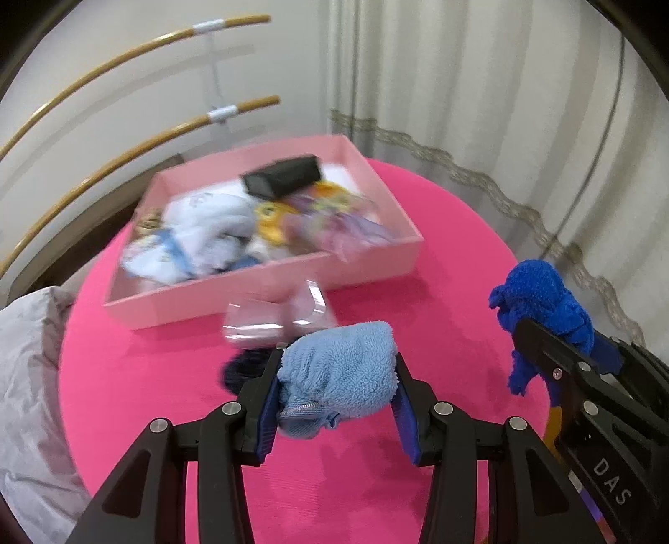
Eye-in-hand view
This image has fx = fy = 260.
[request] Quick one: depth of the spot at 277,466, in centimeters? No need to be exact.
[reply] 17 centimeters
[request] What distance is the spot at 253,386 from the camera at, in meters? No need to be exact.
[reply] 0.09 meters
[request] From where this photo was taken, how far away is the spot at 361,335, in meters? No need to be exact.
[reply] 0.11 meters
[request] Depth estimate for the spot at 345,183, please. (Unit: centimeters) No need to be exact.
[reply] 37 centimeters
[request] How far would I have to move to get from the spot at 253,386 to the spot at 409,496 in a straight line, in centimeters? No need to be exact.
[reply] 16 centimeters
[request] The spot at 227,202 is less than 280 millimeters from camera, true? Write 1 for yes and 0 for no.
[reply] 1
